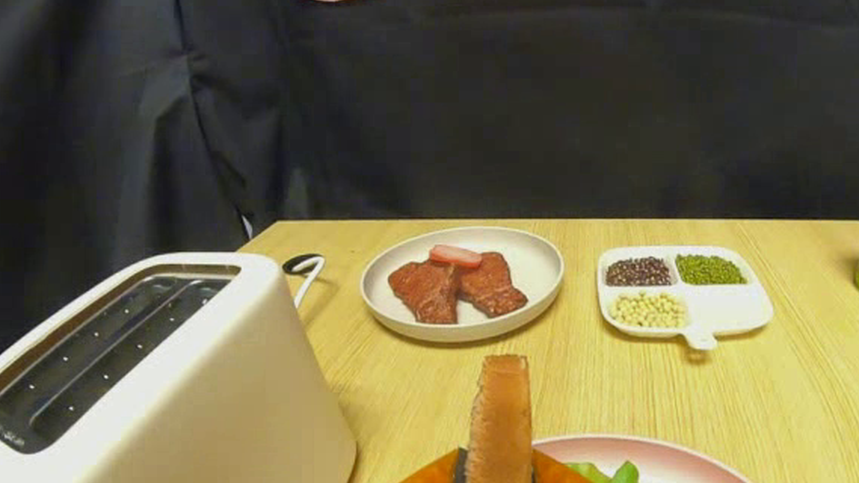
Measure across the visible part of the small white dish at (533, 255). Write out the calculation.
Physical span ~ 20.7 cm
Edges: (363, 293), (560, 276)
Apparent span = sqrt((560 - 363)**2 + (293 - 276)**2) = 198 px
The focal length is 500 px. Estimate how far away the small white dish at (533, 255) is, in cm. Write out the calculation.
Distance from the camera = focal length * physical span / apparent span = 500 * 20.7 / 198 = 52.3 cm
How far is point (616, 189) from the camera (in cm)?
75.7
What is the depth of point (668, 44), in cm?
61.7
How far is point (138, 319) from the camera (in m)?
0.20
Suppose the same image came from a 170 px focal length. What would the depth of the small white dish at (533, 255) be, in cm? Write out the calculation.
Distance from the camera = focal length * physical span / apparent span = 170 * 20.7 / 198 = 17.8 cm
